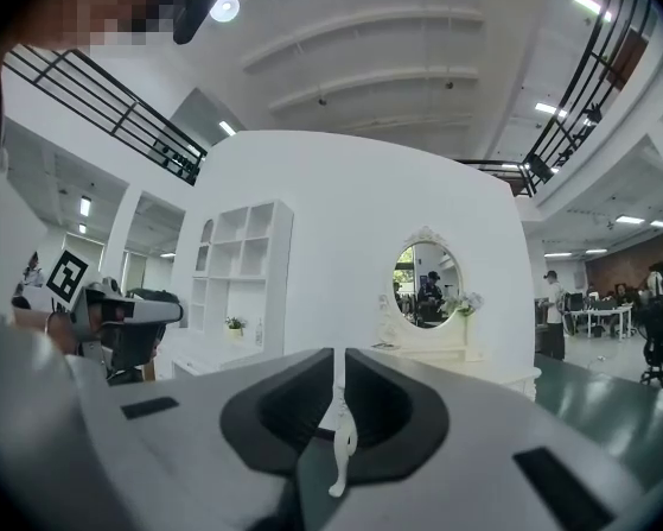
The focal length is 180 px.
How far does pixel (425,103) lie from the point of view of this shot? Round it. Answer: 3.4 metres from the camera.
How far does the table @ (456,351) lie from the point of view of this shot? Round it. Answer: 0.9 metres from the camera.
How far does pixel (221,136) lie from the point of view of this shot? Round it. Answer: 3.6 metres from the camera.
